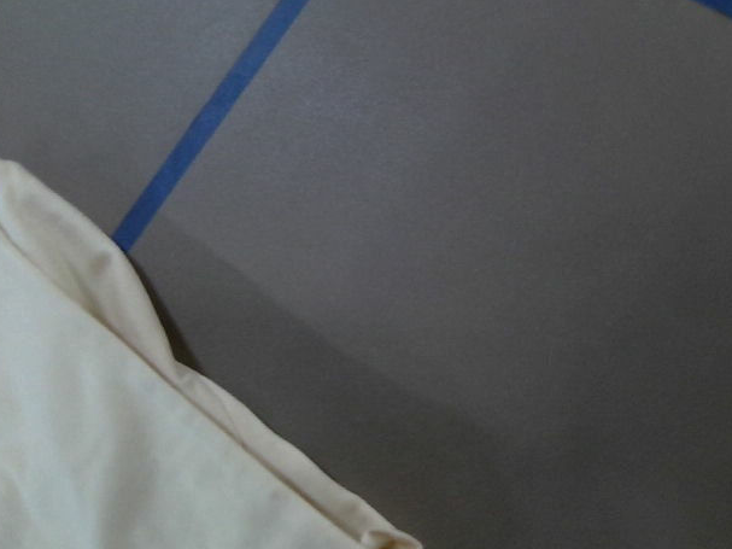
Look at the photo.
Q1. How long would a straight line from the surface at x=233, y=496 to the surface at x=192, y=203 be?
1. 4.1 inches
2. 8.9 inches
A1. 1

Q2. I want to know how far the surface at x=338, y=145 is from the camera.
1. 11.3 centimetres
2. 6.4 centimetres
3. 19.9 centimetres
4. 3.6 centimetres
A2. 3

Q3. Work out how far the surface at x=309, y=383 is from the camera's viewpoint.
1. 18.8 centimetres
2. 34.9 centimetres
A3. 1

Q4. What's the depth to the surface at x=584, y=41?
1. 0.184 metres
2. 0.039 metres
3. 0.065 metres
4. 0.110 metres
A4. 1

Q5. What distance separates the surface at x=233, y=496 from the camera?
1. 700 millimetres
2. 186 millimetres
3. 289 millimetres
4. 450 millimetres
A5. 2

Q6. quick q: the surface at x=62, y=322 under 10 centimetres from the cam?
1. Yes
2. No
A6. 2

